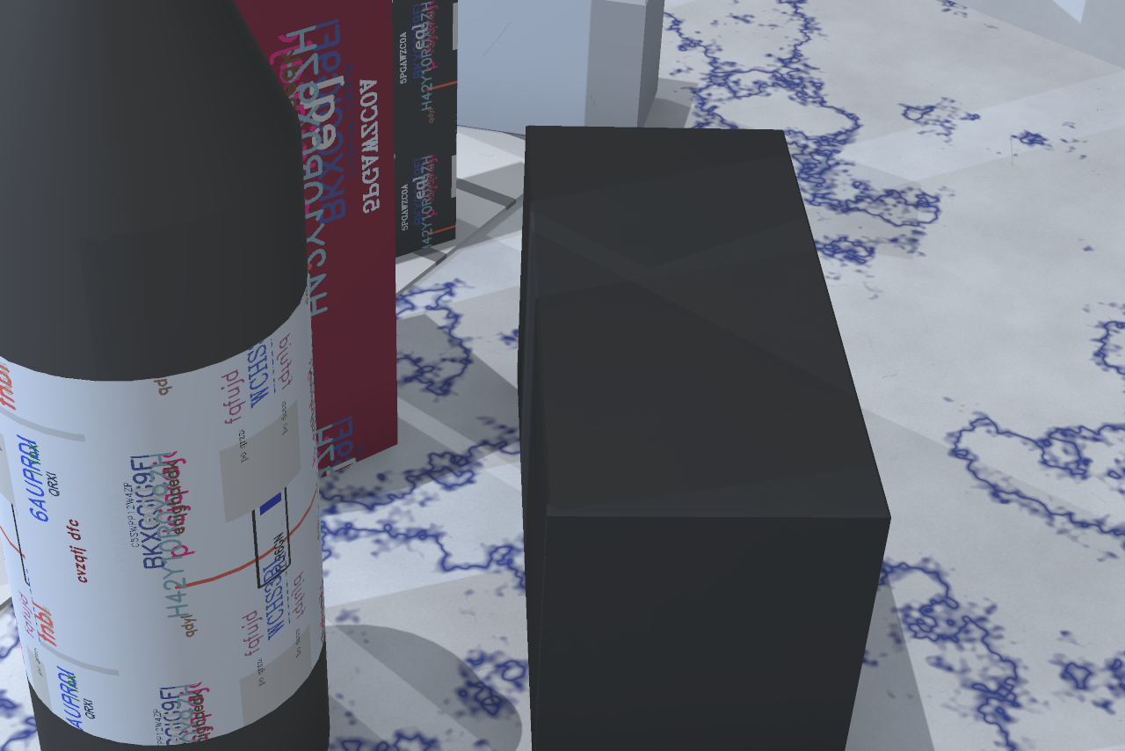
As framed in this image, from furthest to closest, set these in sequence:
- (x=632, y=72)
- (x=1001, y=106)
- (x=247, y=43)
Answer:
(x=1001, y=106), (x=632, y=72), (x=247, y=43)

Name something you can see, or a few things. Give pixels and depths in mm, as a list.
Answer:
- box (686, 450): 450 mm

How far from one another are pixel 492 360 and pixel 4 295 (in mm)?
285

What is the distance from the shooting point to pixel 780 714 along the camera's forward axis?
1.557 feet

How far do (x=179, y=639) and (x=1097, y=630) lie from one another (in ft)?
0.905

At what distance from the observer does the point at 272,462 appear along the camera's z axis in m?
0.413

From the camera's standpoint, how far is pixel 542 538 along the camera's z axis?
1.479ft

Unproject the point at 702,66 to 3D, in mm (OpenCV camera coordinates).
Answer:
(63, -138, 824)

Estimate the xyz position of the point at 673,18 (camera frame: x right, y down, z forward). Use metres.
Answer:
(0.052, -0.166, 0.861)

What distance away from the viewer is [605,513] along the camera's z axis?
0.431m

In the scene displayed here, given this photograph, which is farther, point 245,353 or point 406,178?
point 406,178

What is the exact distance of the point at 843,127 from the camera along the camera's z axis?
30.92 inches

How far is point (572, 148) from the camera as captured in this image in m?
0.565

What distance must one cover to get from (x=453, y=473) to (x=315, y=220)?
0.348 ft

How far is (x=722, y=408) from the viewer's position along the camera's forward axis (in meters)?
0.465

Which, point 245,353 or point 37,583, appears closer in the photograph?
point 245,353

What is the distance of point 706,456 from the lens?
44.9cm

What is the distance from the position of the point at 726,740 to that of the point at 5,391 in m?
0.205
